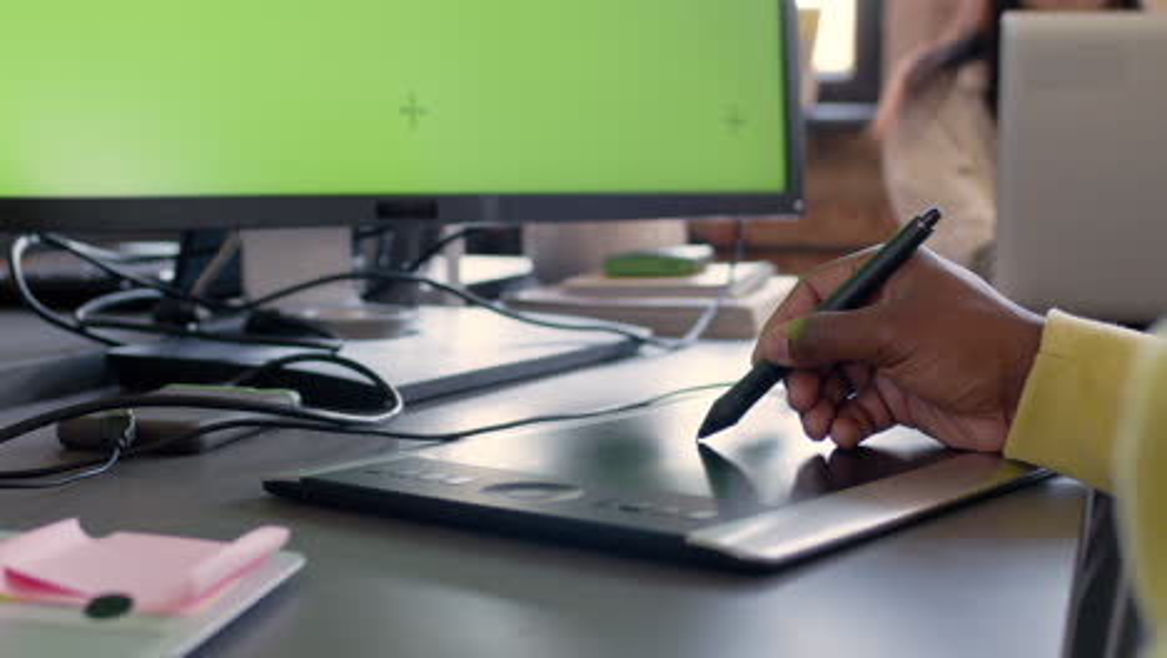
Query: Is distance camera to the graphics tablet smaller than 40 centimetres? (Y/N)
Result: N
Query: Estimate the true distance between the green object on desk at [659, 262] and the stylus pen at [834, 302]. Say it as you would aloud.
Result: sixty-two centimetres
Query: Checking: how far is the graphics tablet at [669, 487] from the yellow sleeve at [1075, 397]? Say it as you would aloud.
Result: twenty-two centimetres
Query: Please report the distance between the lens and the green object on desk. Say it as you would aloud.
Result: one hundred sixty-six centimetres
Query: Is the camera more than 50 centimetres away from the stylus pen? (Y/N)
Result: Y
